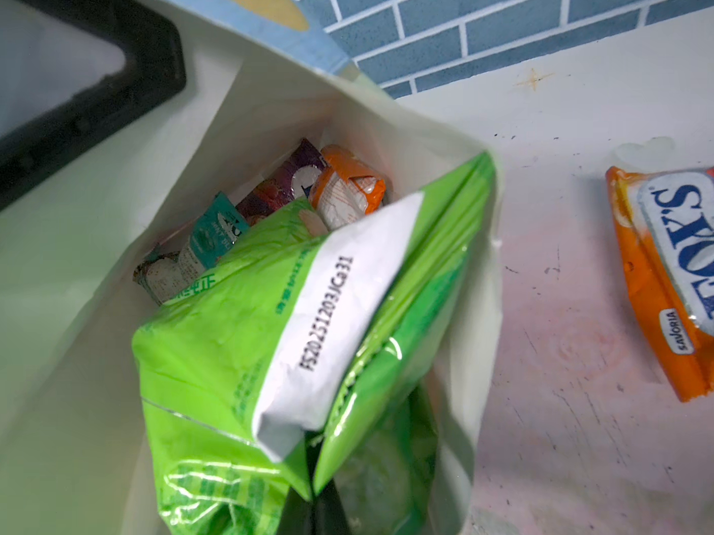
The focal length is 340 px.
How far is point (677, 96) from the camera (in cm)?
27.6
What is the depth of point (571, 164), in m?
0.288
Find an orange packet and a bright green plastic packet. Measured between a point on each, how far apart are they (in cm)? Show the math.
Orange packet: pixel (702, 223), depth ≈ 18.4 cm
Bright green plastic packet: pixel (311, 312), depth ≈ 7.8 cm
Gap in the image plane ≈ 21.4 cm
Depth gap = 18.4 − 7.8 = 10.6 cm
Straight-line distance = √(gap in the image plane² + depth gap²) = √(21.4² + 10.6²) = 23.9 cm
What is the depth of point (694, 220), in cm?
18.6
